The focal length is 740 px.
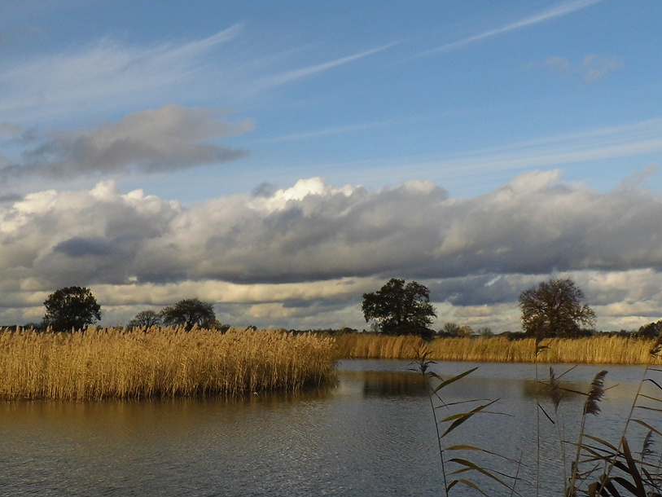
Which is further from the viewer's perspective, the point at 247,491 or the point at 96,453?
the point at 96,453

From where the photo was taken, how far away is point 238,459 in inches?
311

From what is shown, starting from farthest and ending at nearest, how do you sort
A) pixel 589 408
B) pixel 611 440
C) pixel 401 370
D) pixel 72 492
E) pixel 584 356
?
pixel 584 356 > pixel 401 370 > pixel 611 440 > pixel 72 492 > pixel 589 408

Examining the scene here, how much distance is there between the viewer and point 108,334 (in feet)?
52.0

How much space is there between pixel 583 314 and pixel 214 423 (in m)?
37.2

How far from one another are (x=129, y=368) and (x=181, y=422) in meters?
4.37

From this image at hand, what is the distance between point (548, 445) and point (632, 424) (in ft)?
9.28

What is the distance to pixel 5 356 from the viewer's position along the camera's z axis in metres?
14.2

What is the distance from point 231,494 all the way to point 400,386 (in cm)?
1417

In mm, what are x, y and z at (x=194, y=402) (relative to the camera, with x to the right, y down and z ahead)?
(-2678, 3013, 14269)

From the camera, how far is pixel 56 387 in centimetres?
1430

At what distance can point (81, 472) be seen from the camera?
7.00 m

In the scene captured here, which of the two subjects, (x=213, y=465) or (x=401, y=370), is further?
(x=401, y=370)

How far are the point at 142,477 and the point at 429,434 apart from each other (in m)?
4.48

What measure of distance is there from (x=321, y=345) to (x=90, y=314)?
1136 inches

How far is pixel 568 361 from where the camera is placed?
34.0 meters

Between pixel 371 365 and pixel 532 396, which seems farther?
pixel 371 365

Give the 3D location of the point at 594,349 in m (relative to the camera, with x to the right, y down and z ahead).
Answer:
(11.68, 4.59, 33.85)

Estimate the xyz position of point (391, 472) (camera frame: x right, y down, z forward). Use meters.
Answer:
(0.59, 2.24, 7.35)

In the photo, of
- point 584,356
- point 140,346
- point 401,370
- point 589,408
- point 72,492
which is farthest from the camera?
point 584,356

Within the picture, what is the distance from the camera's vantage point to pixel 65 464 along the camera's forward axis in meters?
7.38

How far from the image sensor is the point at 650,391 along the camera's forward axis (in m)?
18.0

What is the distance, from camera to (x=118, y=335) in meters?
16.0
